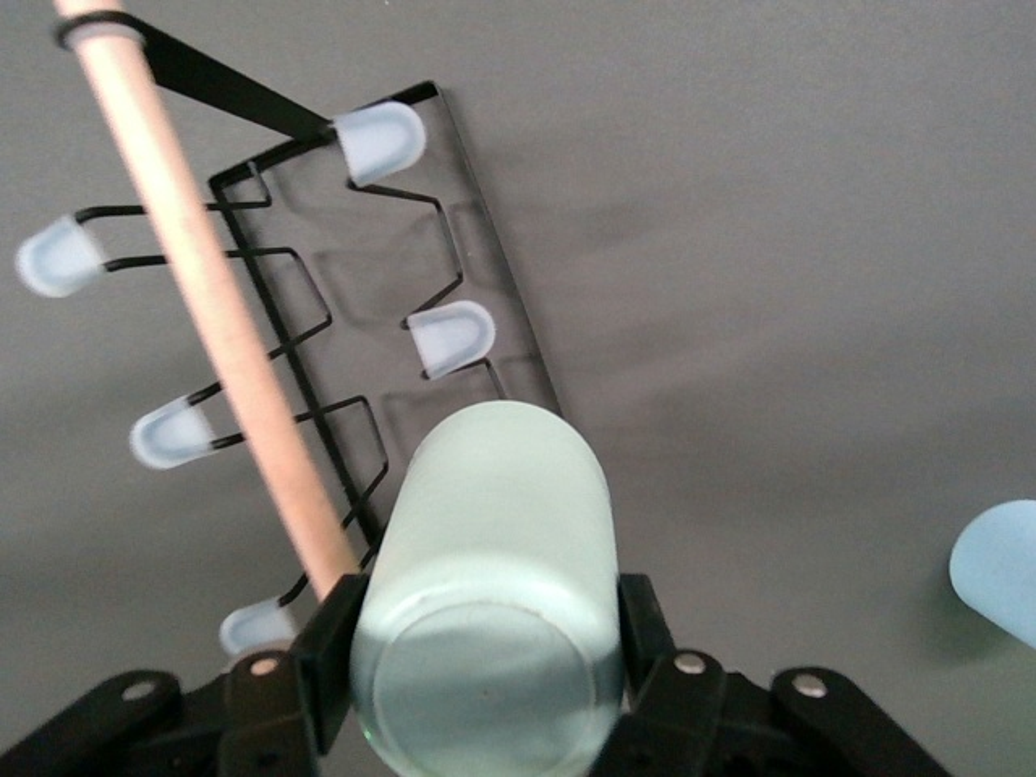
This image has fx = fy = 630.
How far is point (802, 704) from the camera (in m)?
0.101
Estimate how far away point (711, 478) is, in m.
0.363
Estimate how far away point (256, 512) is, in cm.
37.1
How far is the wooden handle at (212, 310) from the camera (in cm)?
15.8
